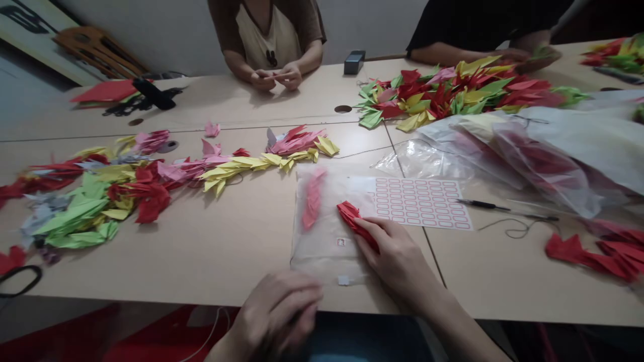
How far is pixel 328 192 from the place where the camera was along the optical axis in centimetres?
30.9

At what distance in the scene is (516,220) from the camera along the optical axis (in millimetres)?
262

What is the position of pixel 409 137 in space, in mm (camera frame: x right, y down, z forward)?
(229, -145, 390)

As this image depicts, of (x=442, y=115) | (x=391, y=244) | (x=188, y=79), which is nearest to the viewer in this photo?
(x=391, y=244)

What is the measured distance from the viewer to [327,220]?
0.280 metres

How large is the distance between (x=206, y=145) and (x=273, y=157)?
0.192m

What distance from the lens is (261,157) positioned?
378mm

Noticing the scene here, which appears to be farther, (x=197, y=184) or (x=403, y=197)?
(x=197, y=184)

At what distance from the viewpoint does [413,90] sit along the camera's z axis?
0.441 m

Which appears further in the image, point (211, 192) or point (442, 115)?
point (442, 115)

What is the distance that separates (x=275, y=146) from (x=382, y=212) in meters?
0.308

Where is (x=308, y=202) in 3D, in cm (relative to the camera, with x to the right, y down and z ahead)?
(-1.6, 5.1, 28.8)

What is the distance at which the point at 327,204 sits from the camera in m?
0.295

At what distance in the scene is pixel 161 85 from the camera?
26.06 inches

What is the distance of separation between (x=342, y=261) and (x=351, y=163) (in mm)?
249

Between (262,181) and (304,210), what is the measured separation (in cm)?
13.9

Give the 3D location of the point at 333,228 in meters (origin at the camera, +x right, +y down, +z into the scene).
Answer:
(0.030, 0.107, 0.273)

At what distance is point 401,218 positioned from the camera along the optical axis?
276 mm

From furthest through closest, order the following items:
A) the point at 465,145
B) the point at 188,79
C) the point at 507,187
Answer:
the point at 188,79
the point at 465,145
the point at 507,187

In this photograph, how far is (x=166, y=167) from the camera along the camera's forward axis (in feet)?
1.251

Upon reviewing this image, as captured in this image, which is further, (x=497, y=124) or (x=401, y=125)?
(x=401, y=125)

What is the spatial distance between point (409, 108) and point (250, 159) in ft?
1.473

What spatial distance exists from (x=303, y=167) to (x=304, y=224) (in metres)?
0.152
